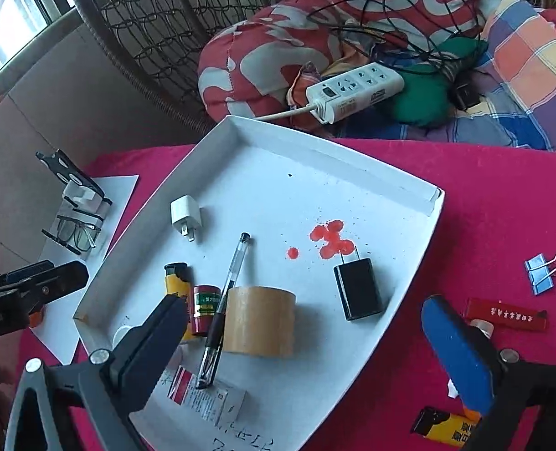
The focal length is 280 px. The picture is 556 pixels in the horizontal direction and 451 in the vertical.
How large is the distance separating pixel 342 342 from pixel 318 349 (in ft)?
0.065

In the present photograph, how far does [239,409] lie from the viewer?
0.193 metres

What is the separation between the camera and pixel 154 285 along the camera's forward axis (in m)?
0.273

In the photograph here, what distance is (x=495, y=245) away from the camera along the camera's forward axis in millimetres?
191

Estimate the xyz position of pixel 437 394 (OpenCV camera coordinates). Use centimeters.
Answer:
(11.5, 12.9, 15.6)

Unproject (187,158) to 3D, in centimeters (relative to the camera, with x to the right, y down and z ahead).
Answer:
(-10.2, -7.3, 29.4)

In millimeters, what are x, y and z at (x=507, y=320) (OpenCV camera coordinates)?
(173, 77, 151)

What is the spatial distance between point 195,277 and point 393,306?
18.2 cm

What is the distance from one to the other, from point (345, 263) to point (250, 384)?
0.129 meters

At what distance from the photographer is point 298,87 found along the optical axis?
0.319m

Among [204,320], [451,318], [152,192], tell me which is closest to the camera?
[451,318]

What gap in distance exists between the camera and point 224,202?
0.297 m

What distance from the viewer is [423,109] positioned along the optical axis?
30.0 cm

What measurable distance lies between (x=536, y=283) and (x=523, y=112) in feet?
0.872

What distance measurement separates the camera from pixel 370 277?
0.198 meters

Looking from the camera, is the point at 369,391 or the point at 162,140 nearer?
the point at 369,391

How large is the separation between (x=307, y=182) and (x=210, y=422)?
247 mm

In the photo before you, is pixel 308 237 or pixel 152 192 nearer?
pixel 308 237

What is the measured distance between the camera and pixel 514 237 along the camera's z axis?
0.612ft

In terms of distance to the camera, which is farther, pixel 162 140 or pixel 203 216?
pixel 162 140

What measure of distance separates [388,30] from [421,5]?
0.339 ft

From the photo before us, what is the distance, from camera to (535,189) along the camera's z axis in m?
0.194

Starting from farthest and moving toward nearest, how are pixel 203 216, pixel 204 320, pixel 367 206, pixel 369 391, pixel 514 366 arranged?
pixel 203 216 > pixel 367 206 > pixel 204 320 > pixel 369 391 > pixel 514 366
